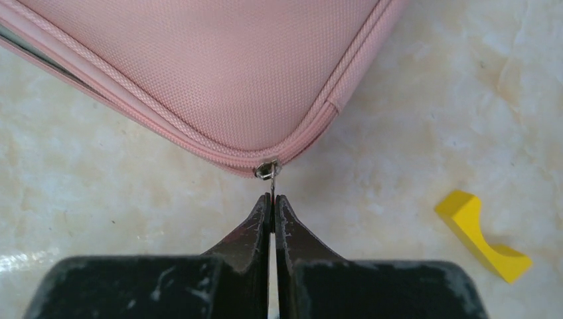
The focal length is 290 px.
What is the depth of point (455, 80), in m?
0.226
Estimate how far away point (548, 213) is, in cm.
24.3
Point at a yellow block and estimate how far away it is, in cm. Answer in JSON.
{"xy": [458, 209], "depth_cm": 21.5}
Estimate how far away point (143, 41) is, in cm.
12.4
